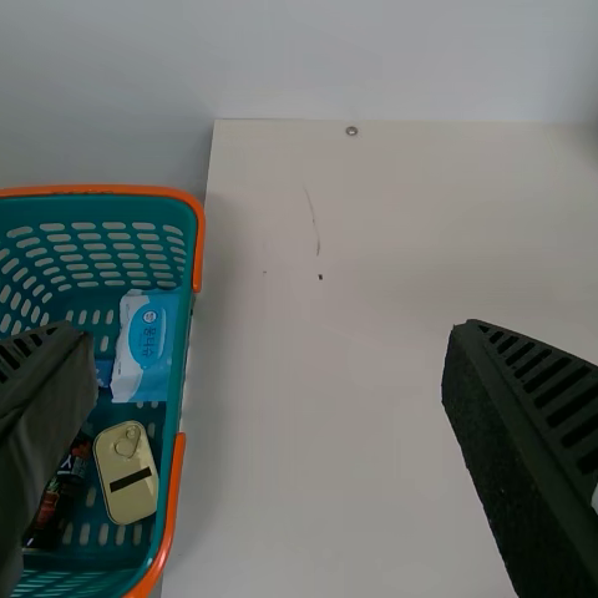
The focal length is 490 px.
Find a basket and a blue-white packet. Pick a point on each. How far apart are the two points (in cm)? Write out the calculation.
Basket: at (5, 262), depth ~ 53.6 cm
Blue-white packet: at (148, 314), depth ~ 57.8 cm
Gap in the image plane ~ 15.9 cm
Depth gap = 57.8 - 53.6 = 4.2 cm
Total distance = sqrt(gap in the image plane**2 + depth gap**2) = sqrt(15.9**2 + 4.2**2) = 16.4 cm
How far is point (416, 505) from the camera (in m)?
0.406
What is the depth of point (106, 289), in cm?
63.1
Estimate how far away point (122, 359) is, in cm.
55.7
